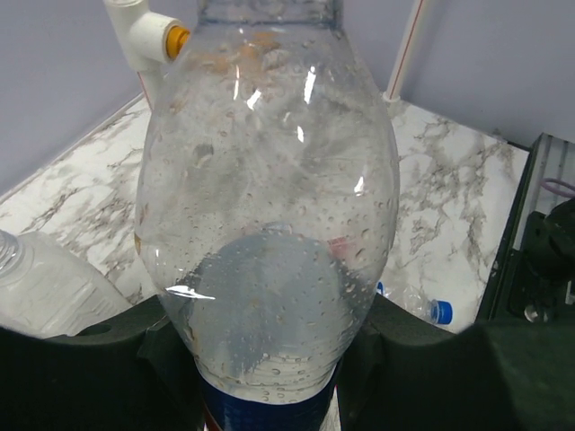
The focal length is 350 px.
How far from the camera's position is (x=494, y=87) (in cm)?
67.3

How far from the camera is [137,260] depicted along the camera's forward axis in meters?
0.511

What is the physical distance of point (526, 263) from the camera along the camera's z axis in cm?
52.3

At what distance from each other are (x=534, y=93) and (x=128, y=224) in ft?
2.460

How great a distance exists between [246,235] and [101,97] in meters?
0.719

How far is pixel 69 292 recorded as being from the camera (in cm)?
31.8

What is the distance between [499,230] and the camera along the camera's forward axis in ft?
1.871

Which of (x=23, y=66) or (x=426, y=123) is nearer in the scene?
(x=23, y=66)

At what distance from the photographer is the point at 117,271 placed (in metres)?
0.502

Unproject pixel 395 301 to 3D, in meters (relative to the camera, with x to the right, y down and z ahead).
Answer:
(0.149, 0.115, 0.497)

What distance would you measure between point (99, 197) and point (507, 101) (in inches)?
30.25

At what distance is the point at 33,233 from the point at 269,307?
0.350m

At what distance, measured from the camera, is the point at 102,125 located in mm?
662

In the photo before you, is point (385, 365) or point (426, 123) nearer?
point (385, 365)

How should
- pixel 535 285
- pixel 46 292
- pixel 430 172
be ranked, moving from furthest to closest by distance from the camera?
pixel 430 172
pixel 535 285
pixel 46 292

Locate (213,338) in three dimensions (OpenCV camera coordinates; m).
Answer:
(-0.015, 0.023, 0.068)

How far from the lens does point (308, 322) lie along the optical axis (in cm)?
6.4
